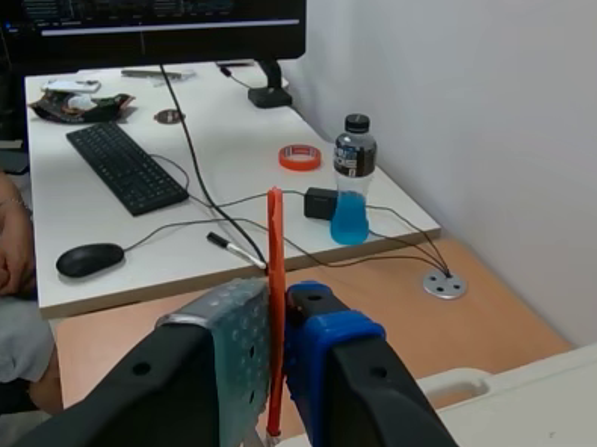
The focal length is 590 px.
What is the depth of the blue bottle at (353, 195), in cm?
100.9
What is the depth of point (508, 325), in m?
0.895
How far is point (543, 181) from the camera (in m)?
0.854
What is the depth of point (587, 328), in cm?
83.9
